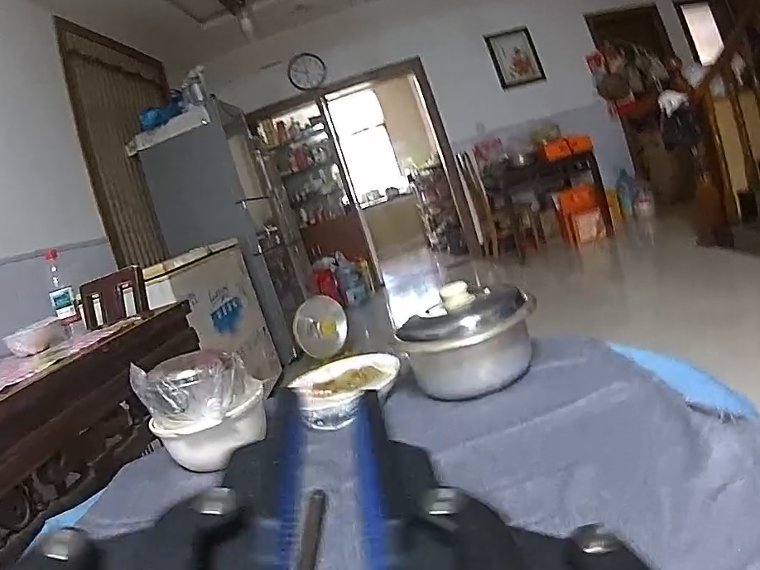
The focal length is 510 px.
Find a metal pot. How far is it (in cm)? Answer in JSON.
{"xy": [467, 348], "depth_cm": 63.3}
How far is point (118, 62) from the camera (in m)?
3.336
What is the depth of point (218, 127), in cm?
311.3
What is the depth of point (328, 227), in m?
4.875
